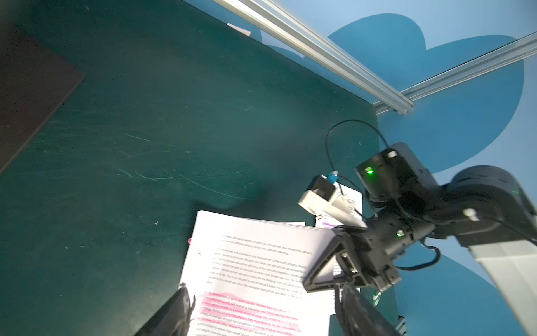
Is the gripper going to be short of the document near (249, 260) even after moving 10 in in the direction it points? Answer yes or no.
No

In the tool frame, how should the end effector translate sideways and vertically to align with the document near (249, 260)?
Left by 0.021 m, down by 0.115 m

